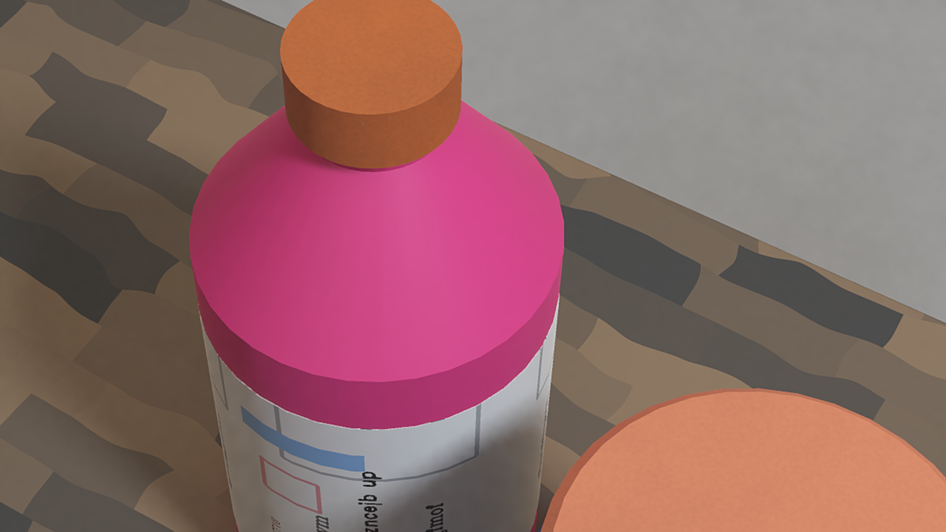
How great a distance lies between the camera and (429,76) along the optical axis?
282 mm

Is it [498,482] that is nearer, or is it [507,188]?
[507,188]

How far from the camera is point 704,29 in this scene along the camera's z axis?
179.4cm

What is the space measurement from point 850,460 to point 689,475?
0.086 ft

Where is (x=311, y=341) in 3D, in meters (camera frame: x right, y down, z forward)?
(-0.028, 0.013, 0.301)

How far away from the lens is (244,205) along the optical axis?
30.6cm

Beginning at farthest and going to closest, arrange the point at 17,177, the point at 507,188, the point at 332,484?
1. the point at 17,177
2. the point at 332,484
3. the point at 507,188

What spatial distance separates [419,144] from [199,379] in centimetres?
16.2

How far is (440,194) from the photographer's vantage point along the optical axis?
0.971 ft

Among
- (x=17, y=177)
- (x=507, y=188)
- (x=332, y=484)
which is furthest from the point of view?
(x=17, y=177)

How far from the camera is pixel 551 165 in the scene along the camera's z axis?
0.47 meters

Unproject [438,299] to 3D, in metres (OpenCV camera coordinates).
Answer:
(-0.006, 0.006, 0.299)

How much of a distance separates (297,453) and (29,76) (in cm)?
20.9

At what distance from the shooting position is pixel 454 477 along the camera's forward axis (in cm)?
33.3

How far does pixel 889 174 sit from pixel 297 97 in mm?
1461

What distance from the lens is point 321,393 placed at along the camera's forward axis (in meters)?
0.31

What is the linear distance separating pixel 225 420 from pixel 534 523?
86mm

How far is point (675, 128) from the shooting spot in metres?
1.71

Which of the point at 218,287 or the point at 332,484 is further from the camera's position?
the point at 332,484

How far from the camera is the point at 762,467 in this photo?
0.28 meters

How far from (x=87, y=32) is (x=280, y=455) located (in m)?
0.21

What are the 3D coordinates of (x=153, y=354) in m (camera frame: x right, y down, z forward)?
(-0.080, 0.022, 0.433)
